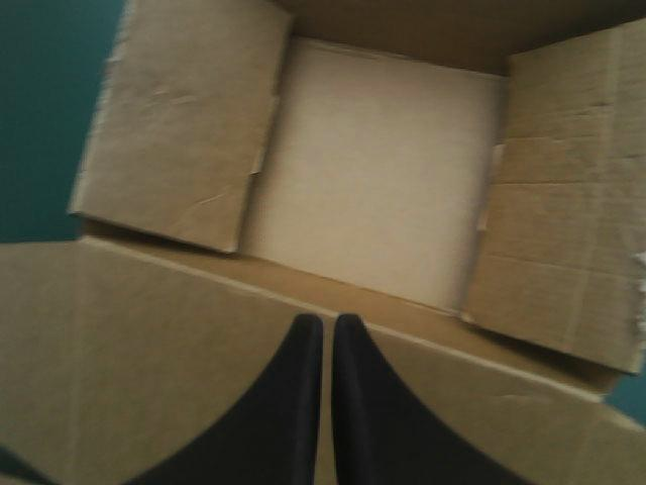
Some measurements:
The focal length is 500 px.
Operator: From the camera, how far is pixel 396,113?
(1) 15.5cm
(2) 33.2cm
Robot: (2)
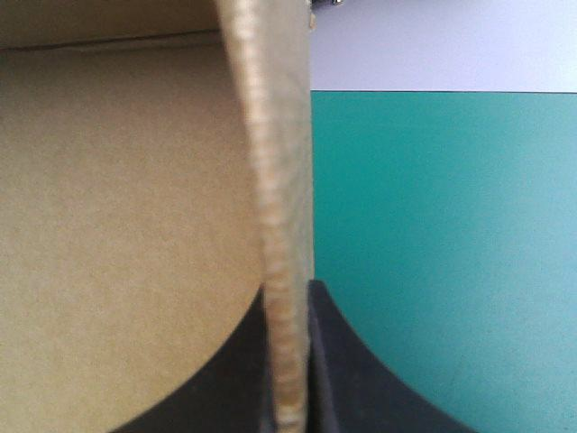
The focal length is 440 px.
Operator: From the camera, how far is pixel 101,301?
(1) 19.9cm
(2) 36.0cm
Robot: (1)
